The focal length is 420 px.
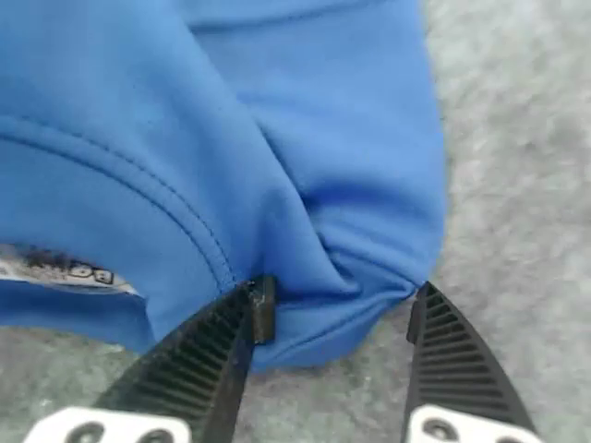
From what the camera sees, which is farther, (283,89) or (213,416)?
(283,89)

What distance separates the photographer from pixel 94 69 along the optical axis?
0.113 m

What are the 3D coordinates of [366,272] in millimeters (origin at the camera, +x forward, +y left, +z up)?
(116, -17, -14)

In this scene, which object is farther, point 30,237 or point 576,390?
point 576,390

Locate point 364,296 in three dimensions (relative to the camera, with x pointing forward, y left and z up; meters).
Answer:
(0.117, -0.017, -0.021)

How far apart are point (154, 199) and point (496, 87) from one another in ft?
0.345

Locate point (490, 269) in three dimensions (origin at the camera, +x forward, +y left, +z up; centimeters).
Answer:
(12.9, -5.7, -1.5)

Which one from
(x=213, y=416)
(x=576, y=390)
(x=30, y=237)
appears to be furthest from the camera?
(x=576, y=390)

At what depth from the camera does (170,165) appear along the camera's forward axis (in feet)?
0.384

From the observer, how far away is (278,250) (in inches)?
4.64

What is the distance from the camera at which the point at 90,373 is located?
0.123m

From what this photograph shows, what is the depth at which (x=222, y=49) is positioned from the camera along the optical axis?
0.118 metres

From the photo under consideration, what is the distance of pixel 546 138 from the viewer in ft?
0.418

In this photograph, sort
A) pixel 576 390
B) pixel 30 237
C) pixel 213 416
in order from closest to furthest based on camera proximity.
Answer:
pixel 213 416, pixel 30 237, pixel 576 390

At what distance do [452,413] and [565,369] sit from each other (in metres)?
0.082

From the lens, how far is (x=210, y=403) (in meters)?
0.083

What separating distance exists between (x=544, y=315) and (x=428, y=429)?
0.078m

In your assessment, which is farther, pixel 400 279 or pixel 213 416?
pixel 400 279

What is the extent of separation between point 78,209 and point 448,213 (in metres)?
0.106

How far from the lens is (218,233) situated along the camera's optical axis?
0.119 meters

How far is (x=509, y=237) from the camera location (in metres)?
0.129

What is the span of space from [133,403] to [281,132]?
74 mm
